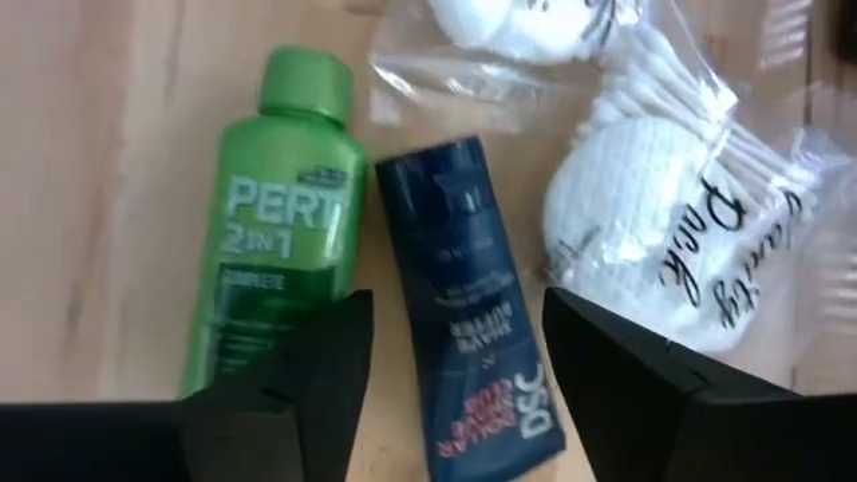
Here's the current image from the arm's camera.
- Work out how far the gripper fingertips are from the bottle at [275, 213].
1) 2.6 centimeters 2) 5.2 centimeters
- 2) 5.2 centimeters
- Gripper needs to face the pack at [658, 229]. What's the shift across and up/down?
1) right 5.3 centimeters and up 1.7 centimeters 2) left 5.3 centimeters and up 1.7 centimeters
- 1) right 5.3 centimeters and up 1.7 centimeters
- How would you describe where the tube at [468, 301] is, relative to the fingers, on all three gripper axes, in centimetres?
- left 0.0 centimeters, up 0.3 centimeters and back 0.0 centimeters
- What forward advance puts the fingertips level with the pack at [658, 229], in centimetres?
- 1.6 centimeters
